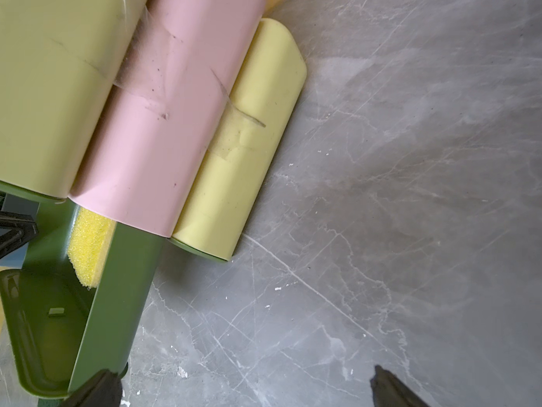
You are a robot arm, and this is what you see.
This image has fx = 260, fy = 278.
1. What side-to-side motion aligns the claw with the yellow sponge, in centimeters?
Left by 13.8 centimeters.
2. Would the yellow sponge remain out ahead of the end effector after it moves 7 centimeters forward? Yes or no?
Yes.
